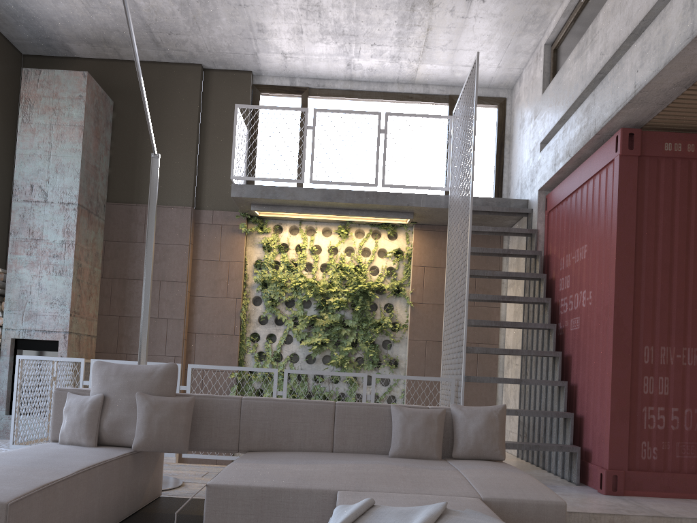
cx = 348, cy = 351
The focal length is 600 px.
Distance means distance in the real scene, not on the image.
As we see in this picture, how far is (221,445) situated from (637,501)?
3.27 metres

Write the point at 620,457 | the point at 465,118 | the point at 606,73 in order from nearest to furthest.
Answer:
the point at 620,457 → the point at 606,73 → the point at 465,118

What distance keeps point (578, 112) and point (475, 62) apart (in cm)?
115

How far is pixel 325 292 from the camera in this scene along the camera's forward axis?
8142mm

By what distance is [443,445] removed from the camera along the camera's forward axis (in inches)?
154

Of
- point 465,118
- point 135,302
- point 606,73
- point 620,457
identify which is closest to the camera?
point 620,457

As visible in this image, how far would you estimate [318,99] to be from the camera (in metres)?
8.41

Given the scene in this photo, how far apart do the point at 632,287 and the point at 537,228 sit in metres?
2.13

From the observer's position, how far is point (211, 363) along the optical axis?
26.6 feet

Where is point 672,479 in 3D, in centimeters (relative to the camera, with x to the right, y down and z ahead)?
(270, 106, 496)

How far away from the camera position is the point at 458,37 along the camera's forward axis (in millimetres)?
7222

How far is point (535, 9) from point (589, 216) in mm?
2662

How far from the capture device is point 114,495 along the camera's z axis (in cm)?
336

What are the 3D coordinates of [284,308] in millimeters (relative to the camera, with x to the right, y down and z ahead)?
(-891, -600, 8267)

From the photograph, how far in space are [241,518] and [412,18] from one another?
631 cm

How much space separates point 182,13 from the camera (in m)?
7.03

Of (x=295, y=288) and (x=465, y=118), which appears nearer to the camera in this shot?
(x=465, y=118)

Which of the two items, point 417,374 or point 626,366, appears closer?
point 626,366

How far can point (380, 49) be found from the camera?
7569mm

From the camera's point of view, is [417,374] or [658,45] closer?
[658,45]

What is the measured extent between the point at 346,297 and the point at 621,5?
4439 mm

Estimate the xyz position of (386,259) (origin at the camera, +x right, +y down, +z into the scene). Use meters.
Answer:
(0.53, -1.28, 8.30)

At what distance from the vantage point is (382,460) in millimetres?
3576
